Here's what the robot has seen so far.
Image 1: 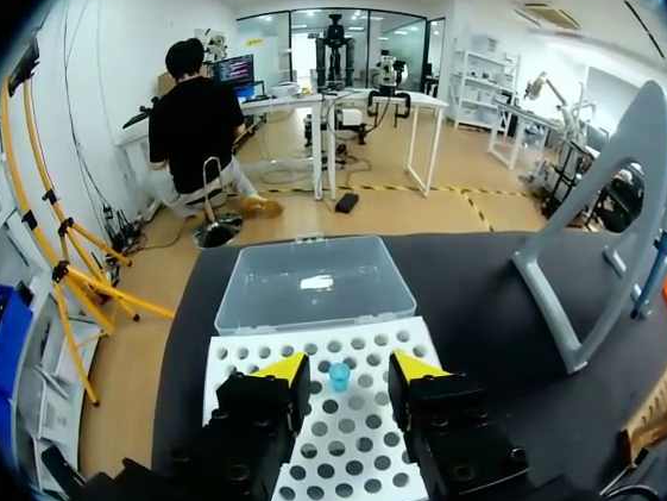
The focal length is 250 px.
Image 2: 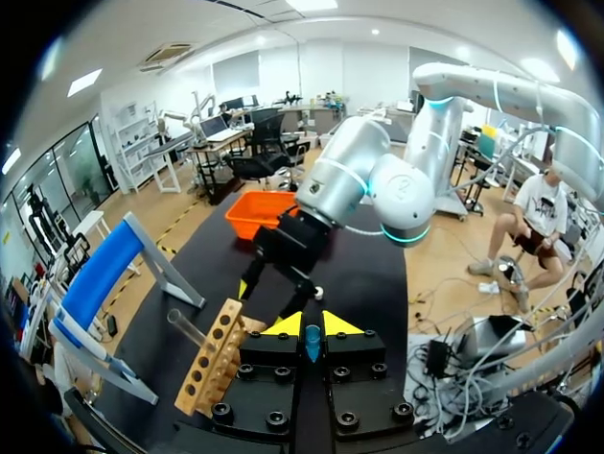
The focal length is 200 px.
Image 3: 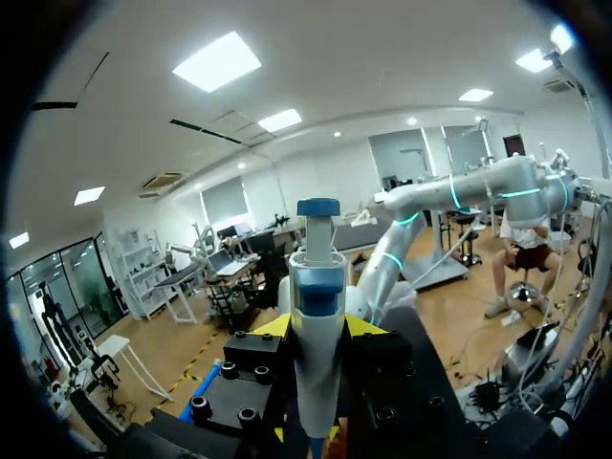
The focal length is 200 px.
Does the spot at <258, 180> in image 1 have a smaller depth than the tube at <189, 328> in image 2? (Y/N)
N

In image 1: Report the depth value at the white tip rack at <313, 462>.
approx. 8.4 cm

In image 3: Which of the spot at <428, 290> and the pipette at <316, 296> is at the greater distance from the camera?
the spot at <428, 290>

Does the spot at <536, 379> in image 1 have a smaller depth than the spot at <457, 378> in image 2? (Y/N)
Y

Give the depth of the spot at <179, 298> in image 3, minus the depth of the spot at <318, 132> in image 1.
244.8 cm

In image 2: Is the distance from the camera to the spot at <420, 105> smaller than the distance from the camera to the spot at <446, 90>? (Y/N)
N

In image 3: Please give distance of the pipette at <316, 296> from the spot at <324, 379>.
approx. 5.1 cm

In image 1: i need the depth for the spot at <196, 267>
approx. 27.0 cm

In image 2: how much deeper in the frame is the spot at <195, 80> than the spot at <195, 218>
approx. 184.9 cm

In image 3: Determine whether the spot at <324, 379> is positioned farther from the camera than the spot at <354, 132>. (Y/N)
N

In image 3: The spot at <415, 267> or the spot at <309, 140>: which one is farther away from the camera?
the spot at <309, 140>

